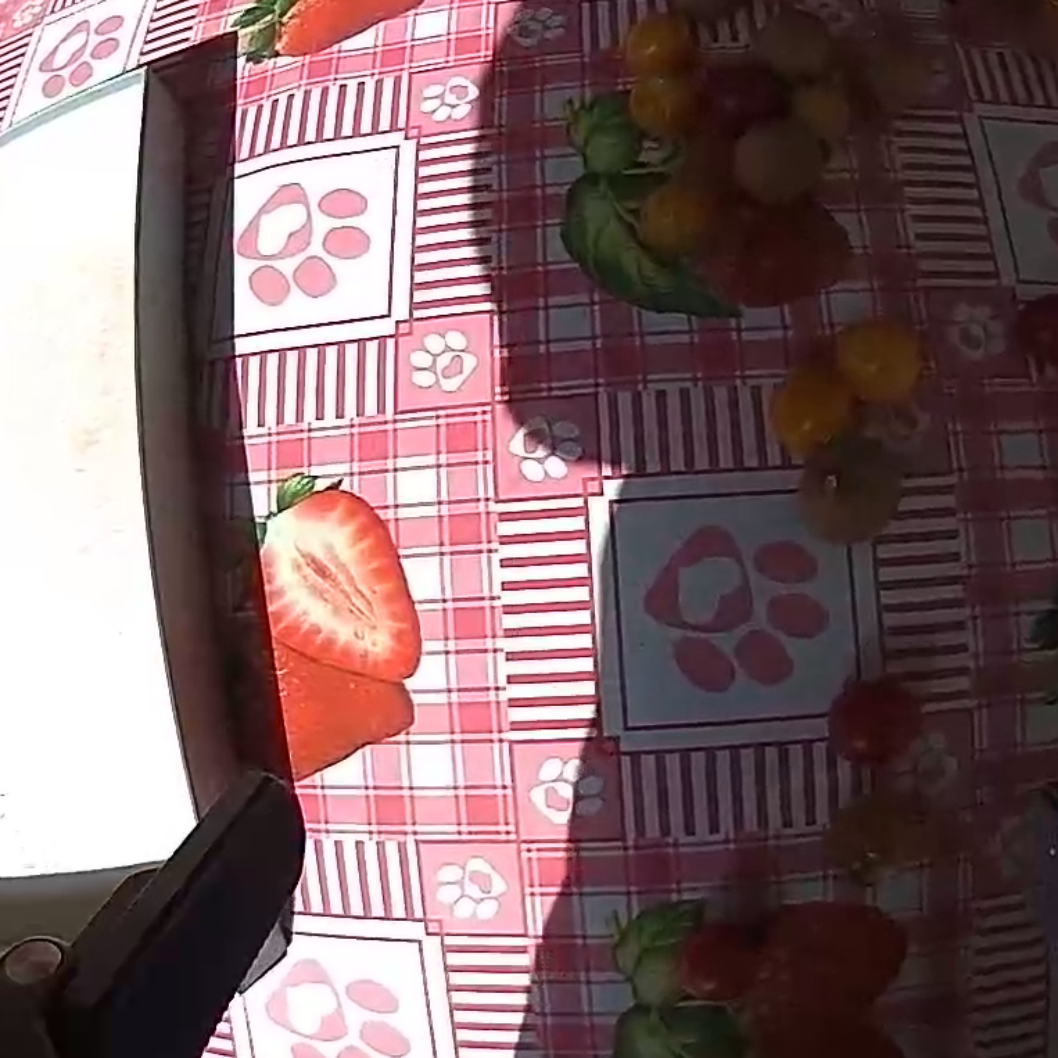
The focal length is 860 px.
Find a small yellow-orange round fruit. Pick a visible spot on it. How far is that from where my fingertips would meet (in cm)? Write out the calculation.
Where the fingertips would meet: at (651, 756), depth ~ 13.1 cm
Small yellow-orange round fruit: at (879, 354), depth ~ 22.6 cm
Forward = object depth - fingertip depth = 22.6 - 13.1 = 9.5 cm
Right of the fingertips ~ 6.3 cm
Down from the fingertips ~ -8.4 cm
Straight-line distance = sqrt(forward**2 + right**2 + down**2) = sqrt(9.5**2 + 6.3**2 + (-8.4)**2) = 14.2 cm
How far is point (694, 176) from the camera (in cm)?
24.1
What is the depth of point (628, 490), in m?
0.234
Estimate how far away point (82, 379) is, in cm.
24.0
